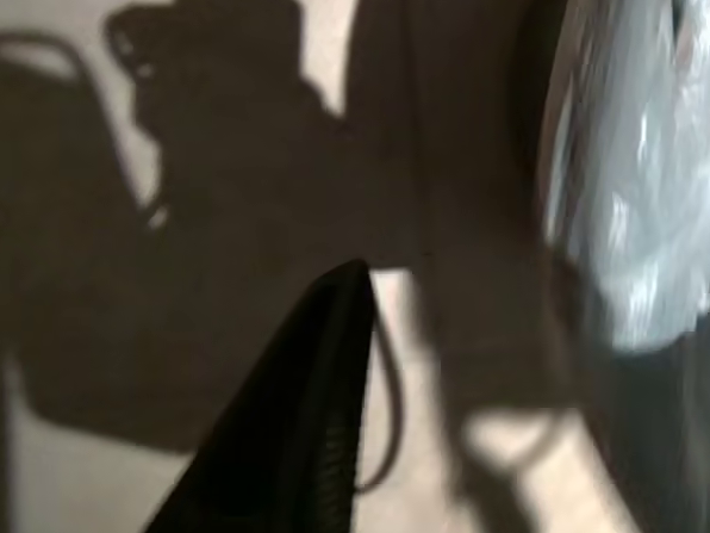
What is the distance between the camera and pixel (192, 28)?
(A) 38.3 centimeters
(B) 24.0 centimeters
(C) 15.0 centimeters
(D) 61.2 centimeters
A
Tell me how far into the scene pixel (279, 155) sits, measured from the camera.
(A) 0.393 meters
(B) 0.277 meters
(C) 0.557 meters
A
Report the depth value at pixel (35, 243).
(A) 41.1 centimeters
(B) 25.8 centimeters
A
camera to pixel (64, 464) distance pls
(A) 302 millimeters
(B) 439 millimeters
B
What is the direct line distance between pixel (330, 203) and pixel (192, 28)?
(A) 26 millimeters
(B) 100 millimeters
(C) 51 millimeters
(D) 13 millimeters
B
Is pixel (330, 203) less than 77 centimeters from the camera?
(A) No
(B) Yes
B
